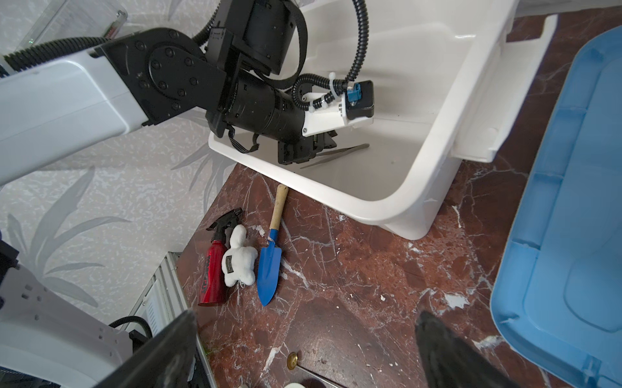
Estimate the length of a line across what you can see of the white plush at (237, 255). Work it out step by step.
Physical size ≈ 6.3 cm
Edges: (223, 254), (256, 257)
Apparent size = √((256 - 223)² + (257 - 254)²) = 33 px
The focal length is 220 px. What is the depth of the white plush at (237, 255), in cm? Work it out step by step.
Distance from the camera = focal length × physical size / apparent size = 220 × 6.3 / 33 = 42.0 cm
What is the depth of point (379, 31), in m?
0.276
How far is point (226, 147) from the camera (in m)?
0.301
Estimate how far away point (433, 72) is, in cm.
28.1
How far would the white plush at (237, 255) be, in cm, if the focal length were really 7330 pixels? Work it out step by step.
Distance from the camera = focal length × physical size / apparent size = 7330 × 6.3 / 33 = 1399.4 cm
